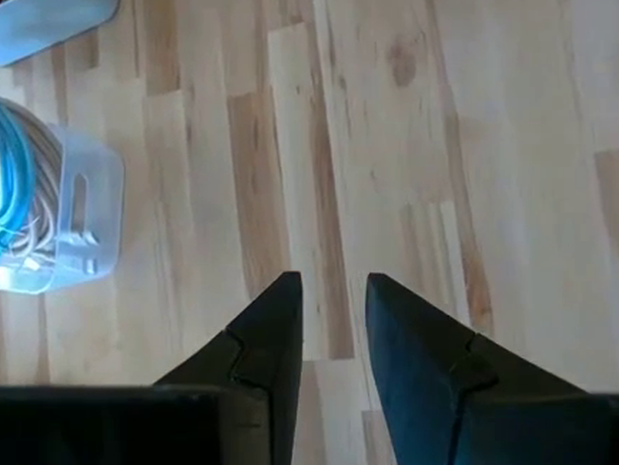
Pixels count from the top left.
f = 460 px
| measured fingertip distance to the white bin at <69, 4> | 0.433 meters |
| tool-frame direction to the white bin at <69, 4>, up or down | up |
